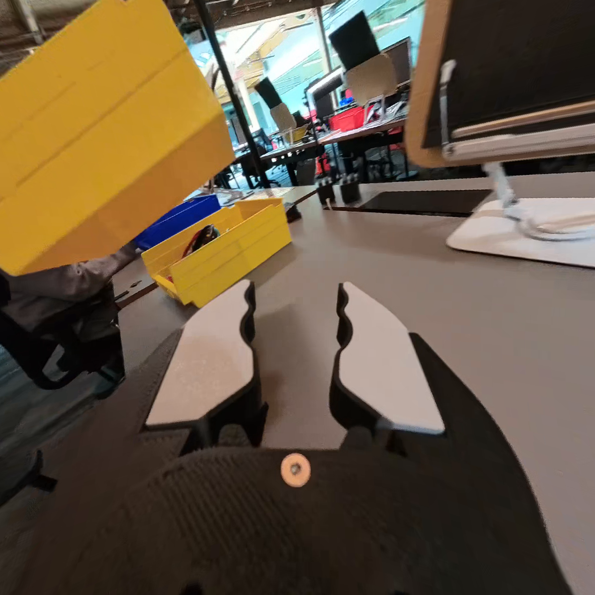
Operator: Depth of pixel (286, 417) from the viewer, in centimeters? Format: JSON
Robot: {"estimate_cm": 25.1}
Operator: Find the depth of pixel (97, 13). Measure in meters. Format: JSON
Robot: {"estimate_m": 0.194}
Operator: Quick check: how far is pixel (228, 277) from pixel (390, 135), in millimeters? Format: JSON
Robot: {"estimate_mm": 1877}
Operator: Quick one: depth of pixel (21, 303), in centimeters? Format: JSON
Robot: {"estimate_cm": 80.4}
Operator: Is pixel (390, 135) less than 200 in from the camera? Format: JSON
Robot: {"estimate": true}
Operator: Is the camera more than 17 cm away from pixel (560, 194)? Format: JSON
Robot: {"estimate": true}
